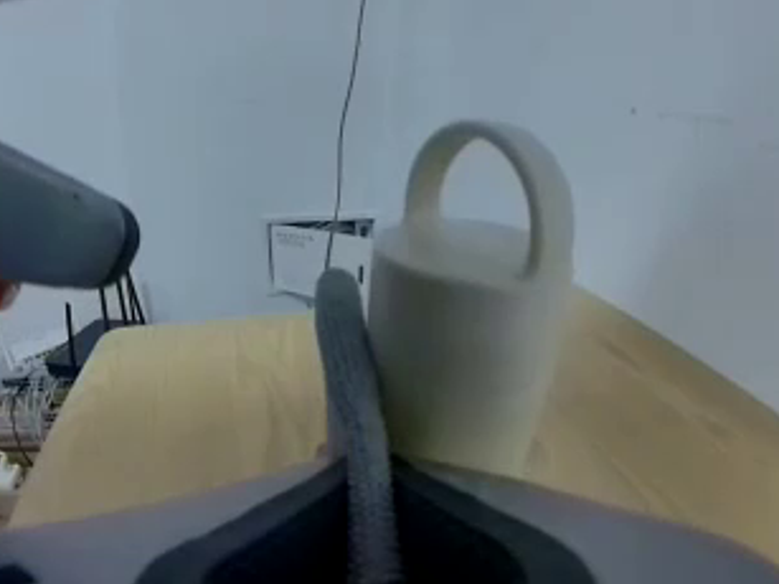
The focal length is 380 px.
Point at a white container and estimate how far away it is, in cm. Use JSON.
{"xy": [465, 308], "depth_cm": 8.2}
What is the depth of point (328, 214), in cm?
100.5
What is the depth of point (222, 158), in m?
0.878
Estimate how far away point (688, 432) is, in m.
0.246
